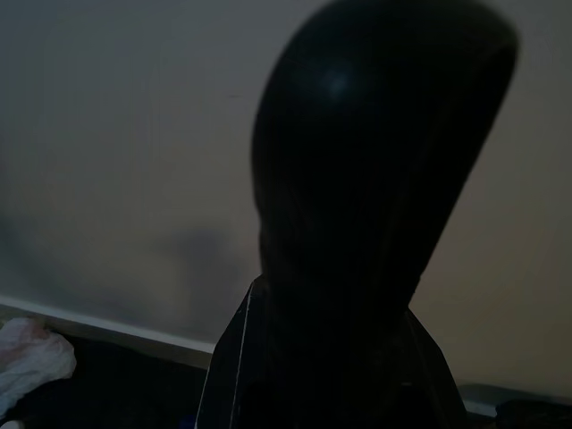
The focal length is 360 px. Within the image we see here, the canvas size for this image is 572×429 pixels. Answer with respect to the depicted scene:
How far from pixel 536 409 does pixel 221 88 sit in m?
0.522

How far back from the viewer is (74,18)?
257mm

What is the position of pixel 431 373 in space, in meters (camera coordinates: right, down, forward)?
(0.030, 0.032, 0.072)

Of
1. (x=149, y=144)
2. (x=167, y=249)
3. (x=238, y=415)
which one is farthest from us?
(x=167, y=249)

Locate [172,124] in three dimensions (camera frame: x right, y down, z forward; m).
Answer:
(-0.095, -0.073, 0.305)

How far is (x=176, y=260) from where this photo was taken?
448 mm

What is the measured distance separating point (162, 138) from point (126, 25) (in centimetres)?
9.3

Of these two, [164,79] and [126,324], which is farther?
[126,324]

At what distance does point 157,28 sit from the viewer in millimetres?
250

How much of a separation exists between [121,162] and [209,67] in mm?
146

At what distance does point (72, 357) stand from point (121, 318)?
0.124 meters

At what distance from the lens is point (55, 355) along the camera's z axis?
0.629 m

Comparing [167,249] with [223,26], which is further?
[167,249]

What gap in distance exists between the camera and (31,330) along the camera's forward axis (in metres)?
0.635

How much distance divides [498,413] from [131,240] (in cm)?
50.6

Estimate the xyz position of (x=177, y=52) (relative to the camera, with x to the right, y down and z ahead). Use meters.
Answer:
(-0.077, -0.114, 0.259)

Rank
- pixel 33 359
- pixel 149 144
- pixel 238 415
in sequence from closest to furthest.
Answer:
1. pixel 238 415
2. pixel 149 144
3. pixel 33 359

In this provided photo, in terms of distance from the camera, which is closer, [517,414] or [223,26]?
[223,26]

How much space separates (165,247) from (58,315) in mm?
363

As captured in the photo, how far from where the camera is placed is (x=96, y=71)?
0.285 m

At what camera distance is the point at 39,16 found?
10.32 inches

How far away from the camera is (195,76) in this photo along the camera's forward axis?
269 mm

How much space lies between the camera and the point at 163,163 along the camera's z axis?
338mm
